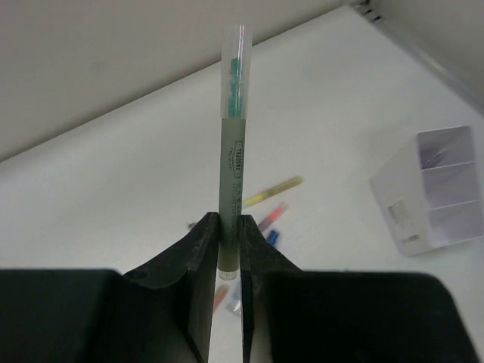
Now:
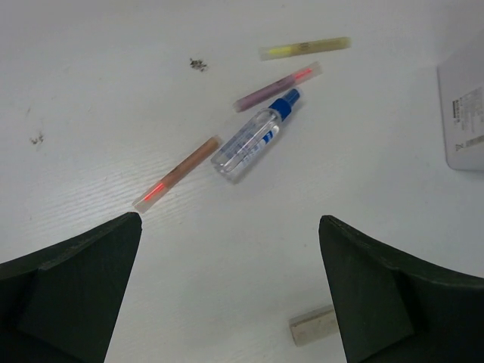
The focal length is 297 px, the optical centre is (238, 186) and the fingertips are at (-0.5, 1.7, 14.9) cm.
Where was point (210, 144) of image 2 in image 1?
[220, 292]
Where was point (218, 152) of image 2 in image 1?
[228, 296]
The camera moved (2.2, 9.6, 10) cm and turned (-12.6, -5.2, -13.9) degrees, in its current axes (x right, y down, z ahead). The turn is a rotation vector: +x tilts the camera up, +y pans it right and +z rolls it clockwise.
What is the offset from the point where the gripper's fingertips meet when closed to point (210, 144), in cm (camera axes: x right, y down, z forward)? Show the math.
Same point in image 1: (220, 292)
Lens distortion: small
With the camera's turn undone = (220, 292) rotated by (12.6, 5.2, 13.9) degrees = (231, 219)
Disparity in y = 219 - 144 = 75 px
Pixels from centre = 219 - 186 = 33 px
Depth = (focal length × move down - pixels from centre × move ahead) / disparity = (297 × 9.6 - 33 × 10) / 75 = (2851.2 - 330) / 75 = 2521.2 / 75 = 33.6 cm
Right of the camera = (x - centre x) × depth / focal length = (210 - 238) × 33.6 / 297 = -3.2 cm
Down from the camera = (y - centre y) × depth / focal length = (144 - 186) × 33.6 / 297 = -4.8 cm
From the fingertips = (right, down, depth) - fingertips = (-3.2, -4.8, 33.6) - (-0.5, 1.7, 14.9) = (-2.7, -6.5, 18.7) cm
Is that point where the fingertips would close? no
